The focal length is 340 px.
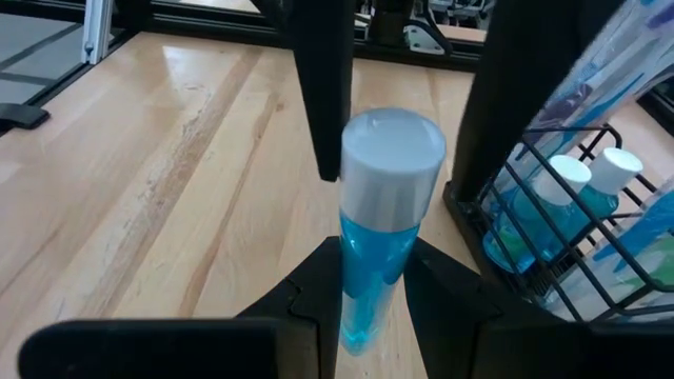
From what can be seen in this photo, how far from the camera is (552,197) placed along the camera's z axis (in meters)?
0.19

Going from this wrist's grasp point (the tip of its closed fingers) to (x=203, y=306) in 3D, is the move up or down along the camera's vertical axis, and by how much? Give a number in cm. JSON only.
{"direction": "down", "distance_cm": 5.6}

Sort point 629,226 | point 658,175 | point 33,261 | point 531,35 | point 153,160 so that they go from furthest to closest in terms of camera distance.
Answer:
point 658,175, point 153,160, point 33,261, point 629,226, point 531,35

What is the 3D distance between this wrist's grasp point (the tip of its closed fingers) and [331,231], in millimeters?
161

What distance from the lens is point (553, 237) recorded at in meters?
0.20

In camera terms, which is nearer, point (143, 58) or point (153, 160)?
point (153, 160)

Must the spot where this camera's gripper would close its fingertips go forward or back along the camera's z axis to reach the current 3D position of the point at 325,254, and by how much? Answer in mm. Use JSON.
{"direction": "back", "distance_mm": 21}

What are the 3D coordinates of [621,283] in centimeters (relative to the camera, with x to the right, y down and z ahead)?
(13.7, 4.5, 16.3)

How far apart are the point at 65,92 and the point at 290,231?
12.33 inches

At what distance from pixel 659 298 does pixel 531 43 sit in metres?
0.16

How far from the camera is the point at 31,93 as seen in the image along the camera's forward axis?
0.36 meters

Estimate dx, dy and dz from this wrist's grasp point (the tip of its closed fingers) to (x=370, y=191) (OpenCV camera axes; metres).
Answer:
(-0.004, -0.018, -0.041)

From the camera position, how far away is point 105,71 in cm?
40.6

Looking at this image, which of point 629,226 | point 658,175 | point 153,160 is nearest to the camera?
point 629,226

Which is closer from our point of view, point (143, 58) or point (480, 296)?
point (480, 296)

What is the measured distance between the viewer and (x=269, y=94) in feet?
1.32

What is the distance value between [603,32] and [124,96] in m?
0.43

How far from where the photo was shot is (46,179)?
0.28 m

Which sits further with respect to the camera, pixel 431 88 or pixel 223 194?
pixel 431 88

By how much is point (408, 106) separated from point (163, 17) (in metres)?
0.38

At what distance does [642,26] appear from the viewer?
0.567 feet

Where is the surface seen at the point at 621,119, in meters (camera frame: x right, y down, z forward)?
(0.371, -0.093, 0.438)

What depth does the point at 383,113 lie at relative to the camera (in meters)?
0.07

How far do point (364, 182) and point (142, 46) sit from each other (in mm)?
514

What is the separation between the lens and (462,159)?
0.250ft

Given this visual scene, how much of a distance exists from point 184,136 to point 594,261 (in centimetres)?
34.0

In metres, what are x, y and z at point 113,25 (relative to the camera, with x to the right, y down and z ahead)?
(-0.323, -0.237, 0.481)
